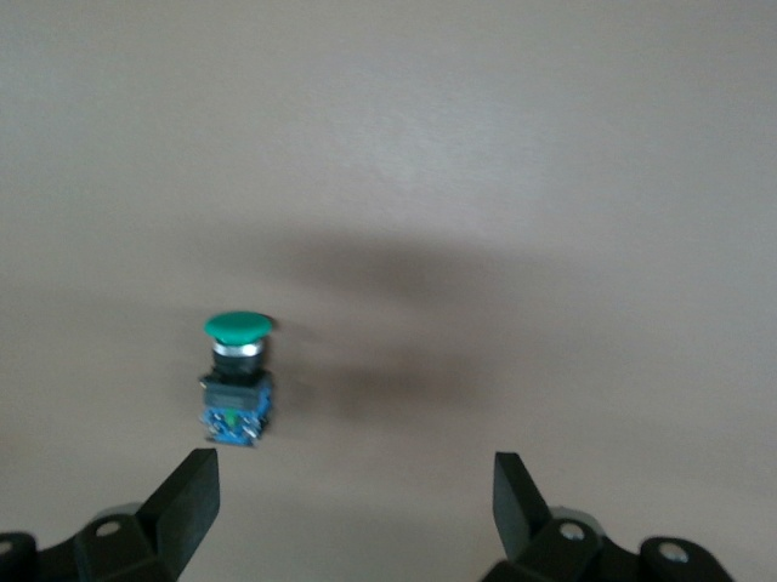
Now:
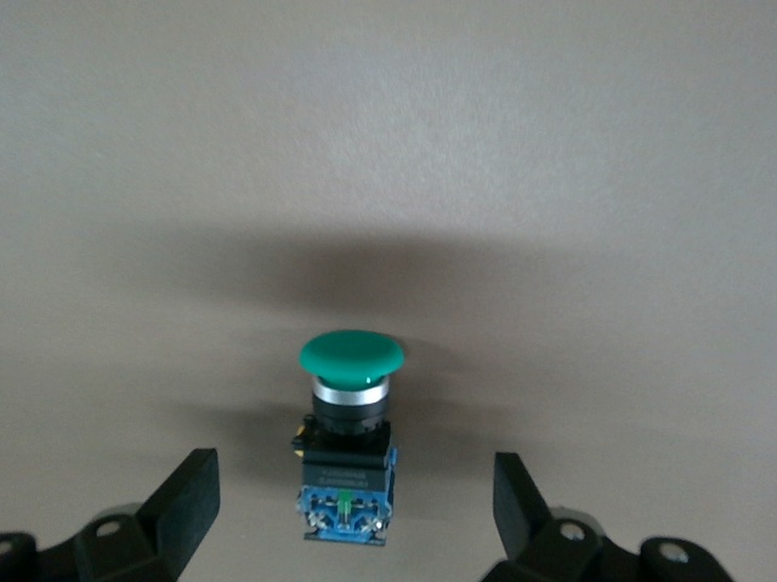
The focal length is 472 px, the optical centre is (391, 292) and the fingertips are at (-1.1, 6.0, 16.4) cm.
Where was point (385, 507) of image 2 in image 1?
[255, 422]
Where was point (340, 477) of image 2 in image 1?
[227, 401]
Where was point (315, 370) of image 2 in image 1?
[213, 333]
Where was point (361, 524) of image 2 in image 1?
[242, 433]
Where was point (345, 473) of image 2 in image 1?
[230, 399]
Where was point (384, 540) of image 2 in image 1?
[257, 445]
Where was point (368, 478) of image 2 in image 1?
[244, 403]
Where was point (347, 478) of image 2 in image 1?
[231, 402]
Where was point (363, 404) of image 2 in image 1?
[242, 356]
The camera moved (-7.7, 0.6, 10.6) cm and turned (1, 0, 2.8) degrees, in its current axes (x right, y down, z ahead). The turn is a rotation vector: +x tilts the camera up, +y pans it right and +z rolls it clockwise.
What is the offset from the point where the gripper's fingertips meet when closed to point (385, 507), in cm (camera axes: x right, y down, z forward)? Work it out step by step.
Match in image 1: (255, 422)
Lens distortion: small
Corrected for the turn = (255, 422) rotated by (-1, 0, -2.8) degrees = (261, 437)
Parallax in x = 261 - 385 = -124 px
Pixels from centre = 261 - 391 = -130 px
Depth = (focal length * move right - pixels from centre * move ahead) / parallax = (472 * (-7.7) - (-130) * 10.6) / (-124) = (-3634.4 - (-1378)) / (-124) = -2256.4 / (-124) = 18.2 cm
Right of the camera = (x - centre x) * depth / focal length = (385 - 391) * 18.2 / 472 = -0.2 cm
Down from the camera = (y - centre y) * depth / focal length = (507 - 292) * 18.2 / 472 = 8.3 cm
Offset = (right, down, depth) - fingertips = (-0.2, 8.3, 18.2) - (-1.1, 6.0, 16.4) = (0.9, 2.3, 1.8) cm
Between the fingers? no
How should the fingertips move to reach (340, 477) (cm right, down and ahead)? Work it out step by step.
Match in image 1: (227, 401)
Lens distortion: small
Corrected for the turn = (227, 401) rotated by (-1, 0, -2.8) degrees = (232, 418)
Parallax in x = 232 - 340 = -108 px
Pixels from centre = 232 - 391 = -159 px
Depth = (focal length * move right - pixels from centre * move ahead) / parallax = (472 * (-7.7) - (-159) * 10.6) / (-108) = (-3634.4 - (-1685.4)) / (-108) = -1949 / (-108) = 18.0 cm
Right of the camera = (x - centre x) * depth / focal length = (340 - 391) * 18.0 / 472 = -1.9 cm
Down from the camera = (y - centre y) * depth / focal length = (477 - 292) * 18.0 / 472 = 7.1 cm
Offset = (right, down, depth) - fingertips = (-1.9, 7.1, 18.0) - (-1.1, 6.0, 16.4) = (-0.8, 1.1, 1.6) cm
Between the fingers? maybe
